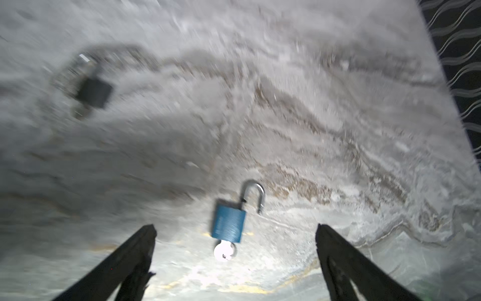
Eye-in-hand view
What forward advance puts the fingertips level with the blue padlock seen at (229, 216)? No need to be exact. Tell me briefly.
About 8 cm.
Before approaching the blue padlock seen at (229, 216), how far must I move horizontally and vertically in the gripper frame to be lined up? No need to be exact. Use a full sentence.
The gripper should go 1 cm to the left and 8 cm down.
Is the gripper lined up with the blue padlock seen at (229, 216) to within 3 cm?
No.
